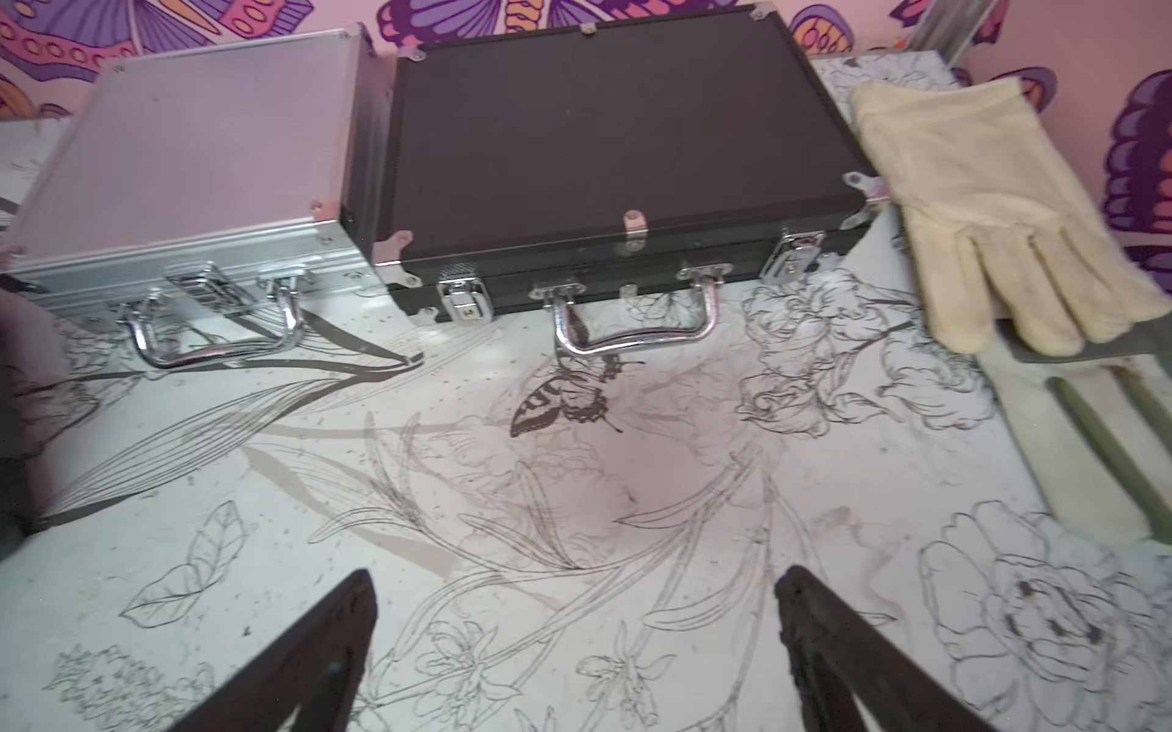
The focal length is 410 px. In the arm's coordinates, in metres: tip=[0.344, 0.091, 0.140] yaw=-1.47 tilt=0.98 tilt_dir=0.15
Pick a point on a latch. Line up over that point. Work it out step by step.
Latch: pixel (466, 301)
Spot straight below the gripper: (593, 602)
Gap right in the picture: about -0.075 m
Gap up in the picture: about 0.149 m
Picture right, in the arm's axes = (cos(yaw), sin(yaw)) = (cos(-1.47), sin(-1.47)) = (0.101, -0.995)
Picture up, in the arm's axes = (-sin(yaw), cos(yaw)) = (0.995, 0.101)
Move = gap right * picture right + gap up * picture up = -0.075 * (0.101, -0.995) + 0.149 * (0.995, 0.101) = (0.141, 0.090) m
Goal = tip + move = (0.344, 0.091) + (0.141, 0.090) = (0.485, 0.181) m
Distance to move = sqrt(0.141^2 + 0.090^2) = 0.167 m
Already lined up (within 0.02 m)? 0.167 >= 0.02, so no
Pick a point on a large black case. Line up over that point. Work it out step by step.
Large black case: pixel (673, 118)
Spot straight below the gripper: (593, 602)
Gap right in the picture: about 0.058 m
Gap up in the picture: about 0.263 m
Picture right, in the arm's axes = (cos(yaw), sin(yaw)) = (cos(-1.47), sin(-1.47)) = (0.101, -0.995)
Picture up, in the arm's axes = (-sin(yaw), cos(yaw)) = (0.995, 0.101)
Move = gap right * picture right + gap up * picture up = 0.058 * (0.101, -0.995) + 0.263 * (0.995, 0.101) = (0.268, -0.031) m
Goal = tip + move = (0.344, 0.091) + (0.268, -0.031) = (0.612, 0.060) m
Distance to move = sqrt(0.268^2 + (-0.031)^2) = 0.270 m
Already lined up (within 0.02 m)? 0.270 >= 0.02, so no
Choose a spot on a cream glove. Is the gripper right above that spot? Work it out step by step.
Cream glove: pixel (998, 209)
Spot straight below the gripper: (593, 602)
Gap right in the picture: about 0.278 m
Gap up in the picture: about 0.220 m
Picture right, in the arm's axes = (cos(yaw), sin(yaw)) = (cos(-1.47), sin(-1.47)) = (0.101, -0.995)
Picture up, in the arm's axes = (-sin(yaw), cos(yaw)) = (0.995, 0.101)
Move = gap right * picture right + gap up * picture up = 0.278 * (0.101, -0.995) + 0.220 * (0.995, 0.101) = (0.247, -0.254) m
Goal = tip + move = (0.344, 0.091) + (0.247, -0.254) = (0.591, -0.163) m
Distance to move = sqrt(0.247^2 + (-0.254)^2) = 0.354 m
Lined up (within 0.02 m)? 0.354 >= 0.02, so no
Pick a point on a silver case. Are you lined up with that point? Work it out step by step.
Silver case: pixel (217, 158)
Spot straight below the gripper: (593, 602)
Gap right in the picture: about -0.251 m
Gap up in the picture: about 0.242 m
Picture right, in the arm's axes = (cos(yaw), sin(yaw)) = (cos(-1.47), sin(-1.47)) = (0.101, -0.995)
Picture up, in the arm's axes = (-sin(yaw), cos(yaw)) = (0.995, 0.101)
Move = gap right * picture right + gap up * picture up = -0.251 * (0.101, -0.995) + 0.242 * (0.995, 0.101) = (0.215, 0.274) m
Goal = tip + move = (0.344, 0.091) + (0.215, 0.274) = (0.559, 0.365) m
Distance to move = sqrt(0.215^2 + 0.274^2) = 0.348 m
Lined up (within 0.02 m)? 0.348 >= 0.02, so no
